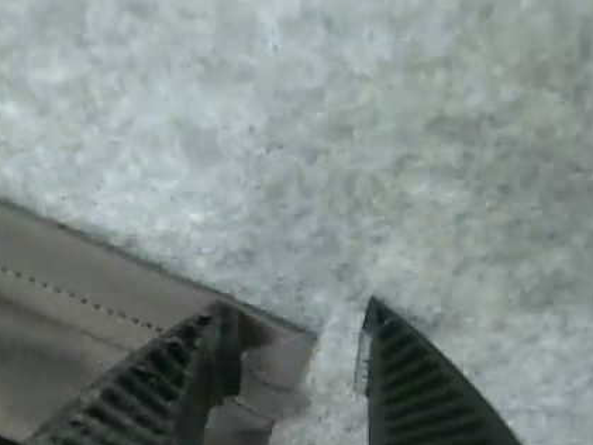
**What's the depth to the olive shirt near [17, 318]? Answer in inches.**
5.7 in.

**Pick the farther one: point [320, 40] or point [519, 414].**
Point [519, 414].

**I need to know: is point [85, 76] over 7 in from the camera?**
No.

